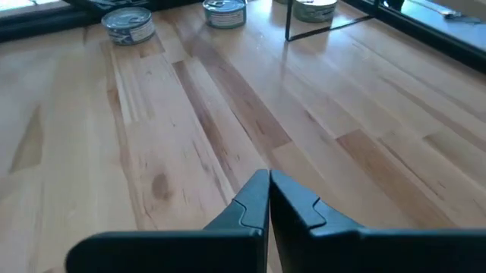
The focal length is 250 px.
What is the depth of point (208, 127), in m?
0.305
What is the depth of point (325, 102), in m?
0.330
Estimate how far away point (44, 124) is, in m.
0.314
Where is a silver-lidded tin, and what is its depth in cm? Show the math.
Position in the image: (127, 22)
Opposite edges: (108, 31), (151, 20)
Apparent size = sqrt((151 - 108)^2 + (31 - 20)^2) = 44 px
Actual size: about 7.6 cm
Depth = focal length * actual size / apparent size = 250 * 7.6 / 44 = 43.2 cm
